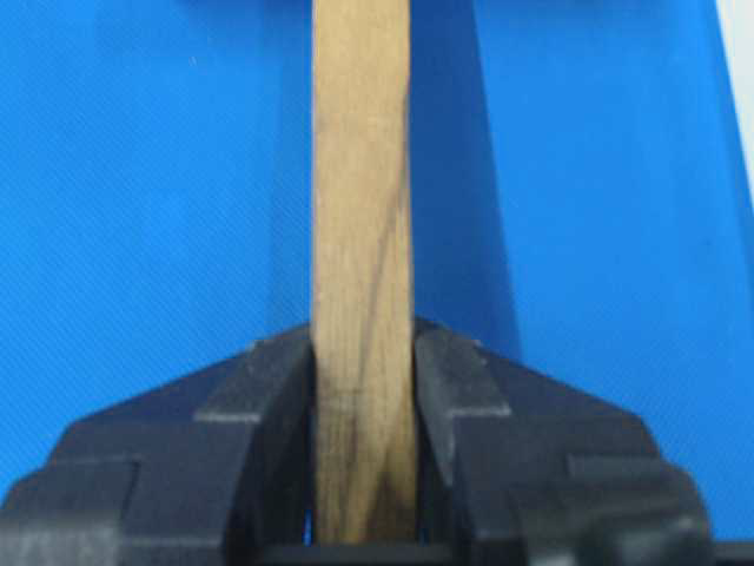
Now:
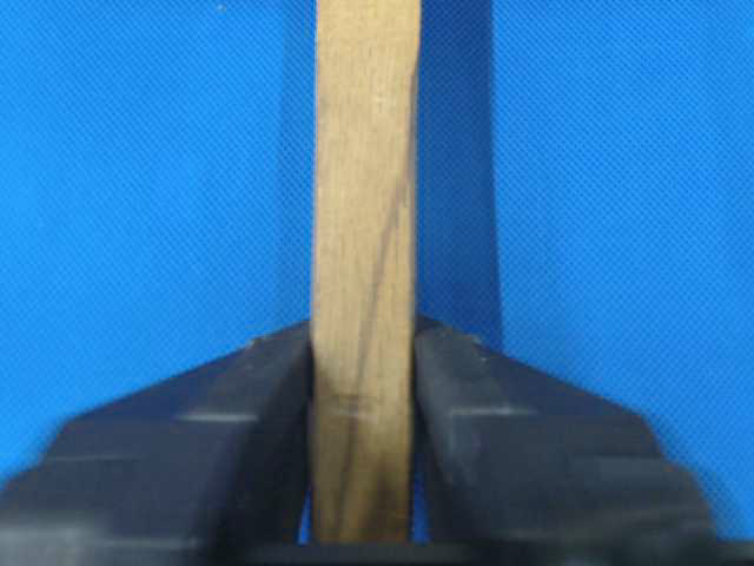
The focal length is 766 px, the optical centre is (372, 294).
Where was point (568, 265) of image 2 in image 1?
[523, 293]
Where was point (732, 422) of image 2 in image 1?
[680, 423]
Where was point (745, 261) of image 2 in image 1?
[678, 277]
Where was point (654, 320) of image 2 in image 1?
[603, 336]
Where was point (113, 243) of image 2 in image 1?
[105, 301]
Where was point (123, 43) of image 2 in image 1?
[103, 118]
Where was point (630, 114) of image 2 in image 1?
[566, 155]
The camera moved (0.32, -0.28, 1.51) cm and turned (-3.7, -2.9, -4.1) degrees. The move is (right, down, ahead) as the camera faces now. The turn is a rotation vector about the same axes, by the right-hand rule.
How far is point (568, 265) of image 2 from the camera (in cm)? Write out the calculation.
Same point in image 1: (523, 293)
Lens distortion: small
Corrected for the turn = (523, 293) rotated by (3.7, 2.9, 4.1) degrees = (565, 256)
Disparity in y = 256 - 265 = -9 px, too small to triangulate
Depth ≈ 16.2 cm
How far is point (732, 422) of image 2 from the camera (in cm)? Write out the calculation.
Same point in image 1: (680, 423)
Lens distortion: small
Corrected for the turn = (680, 423) rotated by (3.7, 2.9, 4.1) degrees = (714, 398)
Disparity in y = 398 - 422 = -24 px
Pixels from centre = 398 - 294 = 104 px
Depth = (focal length * move down - pixels from centre * move ahead) / disparity = (766 * (-0.28) - 104 * 1.51) / (-24) = (-214.48 - 157.04) / (-24) = -371.52 / (-24) = 15.5 cm
